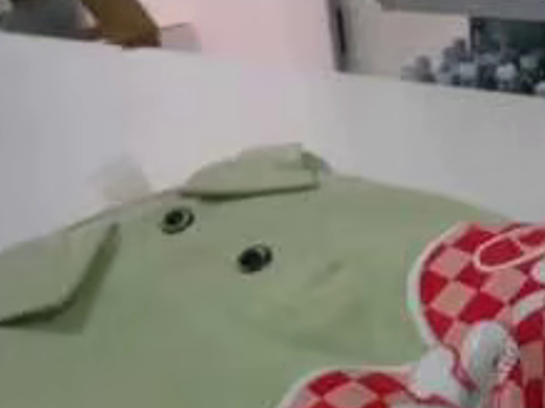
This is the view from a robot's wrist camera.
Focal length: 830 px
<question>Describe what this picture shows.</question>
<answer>A pale green collared garment with two dark round buttons or snaps lies on a white surface, with red and pink checkered pieces with white edging at the lower right and blurry items in the background.</answer>
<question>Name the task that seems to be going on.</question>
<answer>Handling or folding a garment</answer>
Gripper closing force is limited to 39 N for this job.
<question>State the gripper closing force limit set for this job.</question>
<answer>The gripper closing force limit is 39 N.</answer>
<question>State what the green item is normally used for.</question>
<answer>It is normally worn as clothing.</answer>
<question>What's the z-distance of the shirt at (x=158, y=327) from the camera? I need it in cm. Roughly is fine. Just the number.</question>
<answer>33</answer>
<question>Give me the range from the camera to the surface at (x=289, y=289). I need it in cm. Roughly is fine. Just the number.</question>
<answer>32</answer>
<question>Which one's further back, the surface at (x=377, y=85) or the surface at (x=90, y=289)?</question>
<answer>surface at (x=377, y=85)</answer>
